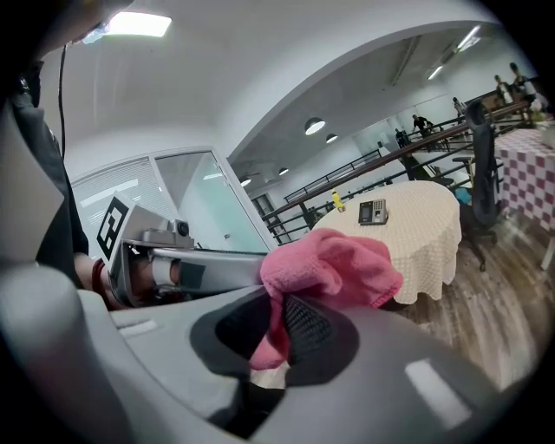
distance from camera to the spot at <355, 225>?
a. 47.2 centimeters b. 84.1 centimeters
b.
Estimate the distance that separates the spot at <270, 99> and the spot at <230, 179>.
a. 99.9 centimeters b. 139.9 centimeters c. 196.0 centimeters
b.
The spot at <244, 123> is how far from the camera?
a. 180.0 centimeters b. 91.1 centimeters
a.
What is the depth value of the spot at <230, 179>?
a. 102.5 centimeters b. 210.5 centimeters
b.
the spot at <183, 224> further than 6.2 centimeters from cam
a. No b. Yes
b.
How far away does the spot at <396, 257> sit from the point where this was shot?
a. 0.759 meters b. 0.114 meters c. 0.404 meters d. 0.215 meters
c.
